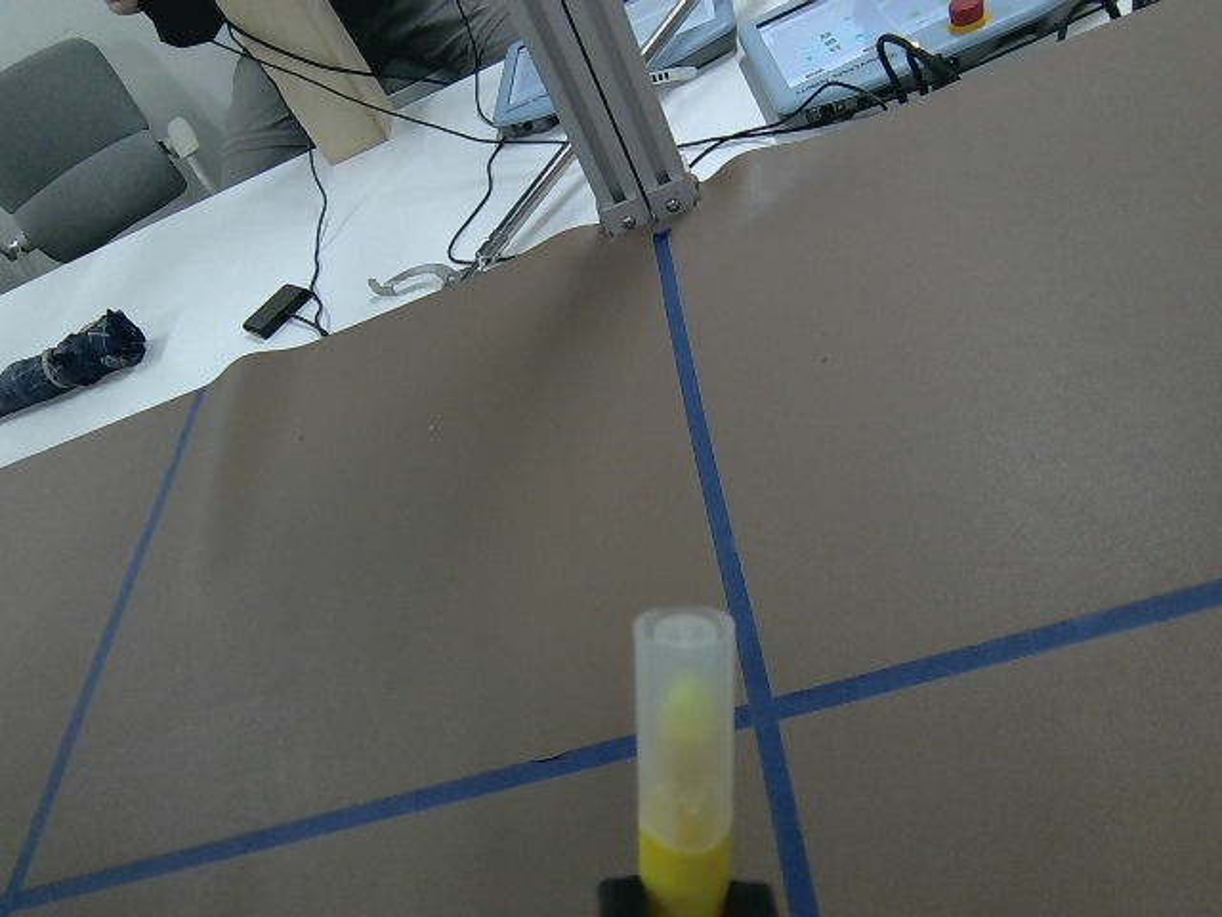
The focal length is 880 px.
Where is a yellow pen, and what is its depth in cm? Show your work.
Pixel: (684, 644)
Opposite edges: (638, 762), (732, 762)
Span in pixels = 732 - 638 = 94 px
Real span ≈ 1.6 cm
Distance = focal length * real span / span in pixels = 880 * 1.6 / 94 = 15.0 cm
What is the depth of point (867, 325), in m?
0.474
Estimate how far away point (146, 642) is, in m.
0.540
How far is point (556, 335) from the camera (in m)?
0.577
